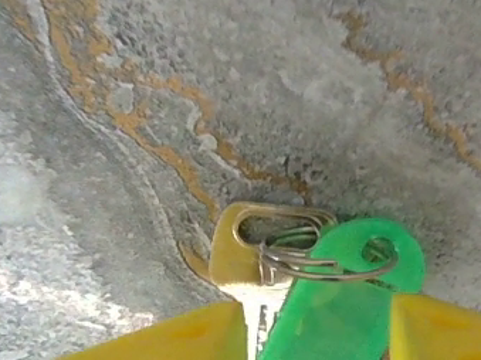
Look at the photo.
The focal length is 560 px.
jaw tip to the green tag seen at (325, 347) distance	9 mm.
